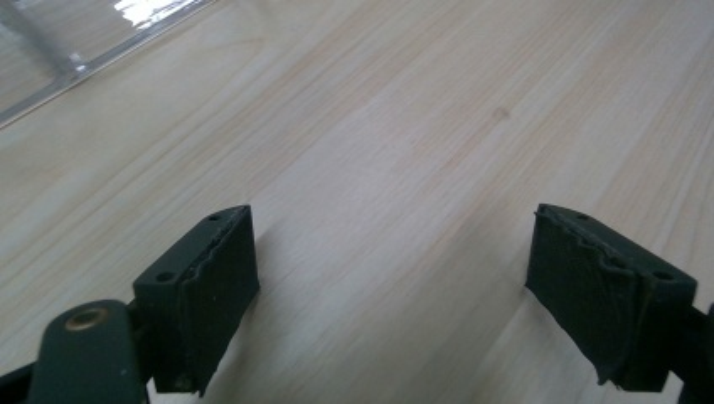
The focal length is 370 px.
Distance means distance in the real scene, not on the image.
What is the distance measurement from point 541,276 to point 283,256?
2.63 inches

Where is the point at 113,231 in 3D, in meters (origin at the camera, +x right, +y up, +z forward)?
(-0.070, -0.009, 0.104)

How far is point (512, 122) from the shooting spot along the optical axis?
0.426ft

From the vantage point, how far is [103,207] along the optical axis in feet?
0.35

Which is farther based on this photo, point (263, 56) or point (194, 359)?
point (263, 56)

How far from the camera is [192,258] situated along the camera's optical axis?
6.6 centimetres

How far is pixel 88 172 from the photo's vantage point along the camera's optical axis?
4.39 inches

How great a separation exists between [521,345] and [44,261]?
0.13 meters

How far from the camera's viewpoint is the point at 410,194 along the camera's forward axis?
4.54 inches

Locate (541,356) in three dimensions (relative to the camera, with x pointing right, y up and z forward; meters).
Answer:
(0.050, -0.042, 0.097)

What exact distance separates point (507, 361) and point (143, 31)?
166 mm

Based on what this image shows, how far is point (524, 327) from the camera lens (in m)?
0.10

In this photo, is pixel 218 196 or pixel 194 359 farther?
pixel 218 196

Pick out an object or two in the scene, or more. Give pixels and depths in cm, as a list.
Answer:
- organizer (83, 51): 13.1 cm

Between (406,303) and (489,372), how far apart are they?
0.03m

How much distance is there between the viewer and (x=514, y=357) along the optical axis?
0.10m

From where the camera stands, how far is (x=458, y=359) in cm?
9.6

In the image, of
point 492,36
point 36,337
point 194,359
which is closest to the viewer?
point 194,359
